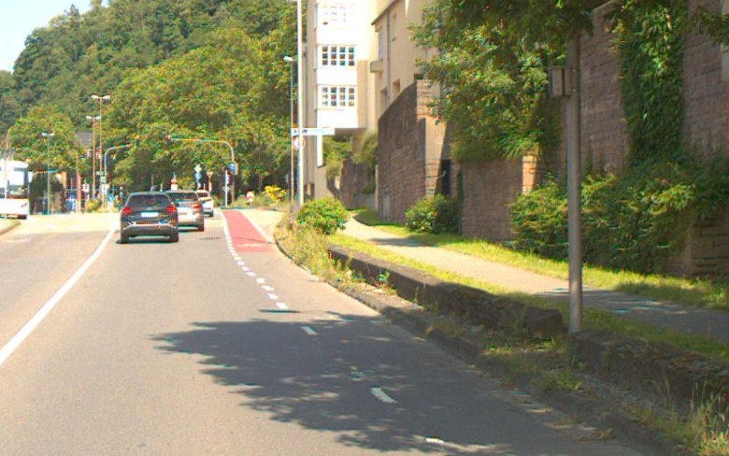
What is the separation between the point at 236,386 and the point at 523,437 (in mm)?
2969

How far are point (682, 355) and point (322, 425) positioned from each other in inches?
104

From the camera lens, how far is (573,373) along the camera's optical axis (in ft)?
39.2

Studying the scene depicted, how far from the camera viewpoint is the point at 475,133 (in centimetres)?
3398

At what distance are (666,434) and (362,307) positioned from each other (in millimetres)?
11300

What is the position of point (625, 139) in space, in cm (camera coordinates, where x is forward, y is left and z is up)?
(2828, -473, 154)

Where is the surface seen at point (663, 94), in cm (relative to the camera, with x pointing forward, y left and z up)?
(2557, -487, 209)

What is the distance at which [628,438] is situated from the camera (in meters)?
9.95

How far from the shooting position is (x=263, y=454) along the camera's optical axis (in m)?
8.88

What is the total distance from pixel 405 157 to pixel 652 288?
29.3 meters

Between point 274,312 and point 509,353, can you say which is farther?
point 274,312

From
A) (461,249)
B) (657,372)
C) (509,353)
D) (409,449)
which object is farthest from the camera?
(461,249)

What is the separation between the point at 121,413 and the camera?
10.6 meters

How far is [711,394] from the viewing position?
370 inches

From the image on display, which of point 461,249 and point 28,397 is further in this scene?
point 461,249

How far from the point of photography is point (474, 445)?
955 centimetres

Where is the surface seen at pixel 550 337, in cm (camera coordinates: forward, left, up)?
(1454, -174, -98)

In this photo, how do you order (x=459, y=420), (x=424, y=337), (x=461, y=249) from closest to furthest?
(x=459, y=420)
(x=424, y=337)
(x=461, y=249)

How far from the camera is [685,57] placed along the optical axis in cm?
2521

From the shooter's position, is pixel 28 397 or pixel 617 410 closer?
pixel 617 410

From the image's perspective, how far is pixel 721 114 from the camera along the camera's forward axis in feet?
77.6

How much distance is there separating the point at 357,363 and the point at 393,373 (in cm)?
86

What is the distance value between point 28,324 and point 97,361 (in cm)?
376
